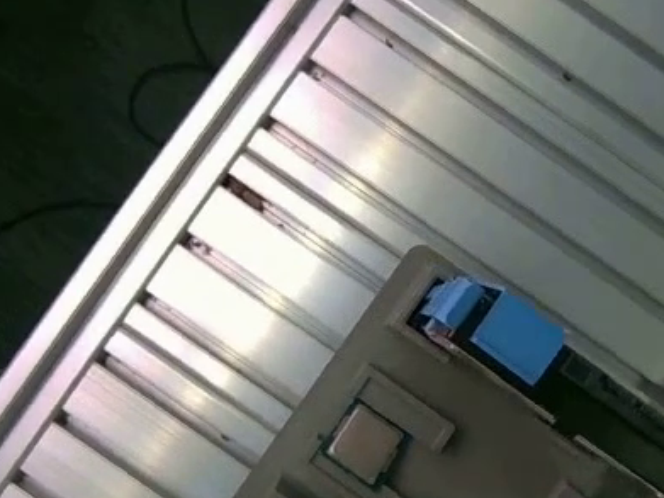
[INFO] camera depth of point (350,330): 38 cm
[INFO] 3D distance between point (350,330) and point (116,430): 14 cm
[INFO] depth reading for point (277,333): 38 cm
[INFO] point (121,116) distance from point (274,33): 93 cm
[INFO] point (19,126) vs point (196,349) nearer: point (196,349)
